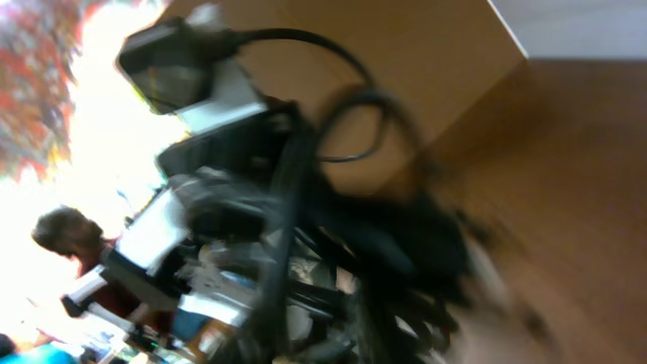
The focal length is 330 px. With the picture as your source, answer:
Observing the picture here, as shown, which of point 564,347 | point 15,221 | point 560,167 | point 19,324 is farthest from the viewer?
point 15,221

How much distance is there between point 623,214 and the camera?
0.46 m

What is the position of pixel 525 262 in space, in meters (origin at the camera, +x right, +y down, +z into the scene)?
(0.324, 0.128, 0.516)

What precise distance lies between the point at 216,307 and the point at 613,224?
1.904 ft

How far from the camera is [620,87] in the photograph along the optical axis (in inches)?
24.07

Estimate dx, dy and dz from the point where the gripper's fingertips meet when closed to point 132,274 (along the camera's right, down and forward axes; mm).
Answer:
(-255, 91, 348)

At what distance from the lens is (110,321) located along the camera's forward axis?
55.72 inches

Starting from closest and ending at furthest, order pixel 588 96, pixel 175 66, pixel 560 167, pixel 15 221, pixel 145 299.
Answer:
pixel 175 66 < pixel 145 299 < pixel 560 167 < pixel 588 96 < pixel 15 221

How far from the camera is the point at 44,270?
275.4cm

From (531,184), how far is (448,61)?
1.490 feet

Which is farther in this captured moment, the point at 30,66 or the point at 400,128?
the point at 30,66

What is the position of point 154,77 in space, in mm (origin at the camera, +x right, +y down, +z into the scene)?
(-92, -57, 180)

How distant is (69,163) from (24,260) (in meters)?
0.99

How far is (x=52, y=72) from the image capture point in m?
2.26

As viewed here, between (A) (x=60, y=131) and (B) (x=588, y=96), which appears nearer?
(B) (x=588, y=96)

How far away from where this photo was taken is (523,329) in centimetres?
45.2

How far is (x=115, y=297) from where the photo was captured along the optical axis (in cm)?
145.2

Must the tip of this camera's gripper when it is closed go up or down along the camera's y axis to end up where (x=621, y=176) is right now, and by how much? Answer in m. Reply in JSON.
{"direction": "up", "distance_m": 0.043}

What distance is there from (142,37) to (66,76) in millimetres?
2786

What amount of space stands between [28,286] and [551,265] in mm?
3706

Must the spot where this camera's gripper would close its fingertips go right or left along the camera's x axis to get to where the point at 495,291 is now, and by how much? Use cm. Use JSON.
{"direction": "right", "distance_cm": 27.9}

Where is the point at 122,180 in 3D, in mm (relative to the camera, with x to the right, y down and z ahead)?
(-1560, -10, 2572)

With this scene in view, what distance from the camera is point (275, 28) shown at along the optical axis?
33.72 inches

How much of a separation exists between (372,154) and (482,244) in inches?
18.24

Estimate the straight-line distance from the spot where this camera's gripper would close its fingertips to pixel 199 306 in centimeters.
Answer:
45.3

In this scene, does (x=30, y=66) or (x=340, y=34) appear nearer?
(x=340, y=34)

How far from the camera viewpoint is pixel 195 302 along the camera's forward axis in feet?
1.57
